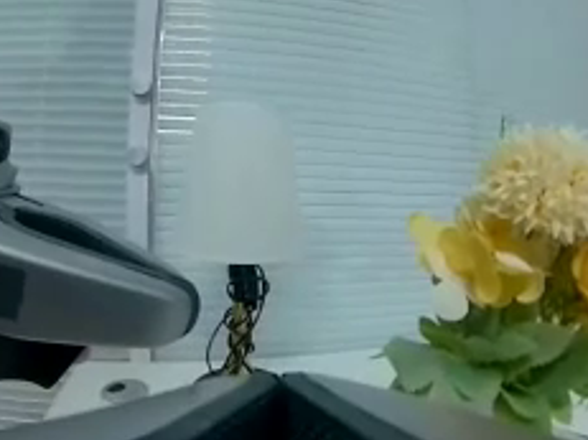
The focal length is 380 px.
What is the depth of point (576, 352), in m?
0.124
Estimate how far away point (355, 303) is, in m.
0.649
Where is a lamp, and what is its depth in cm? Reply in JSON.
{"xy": [243, 212], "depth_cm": 39.6}
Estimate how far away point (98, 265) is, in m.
0.131
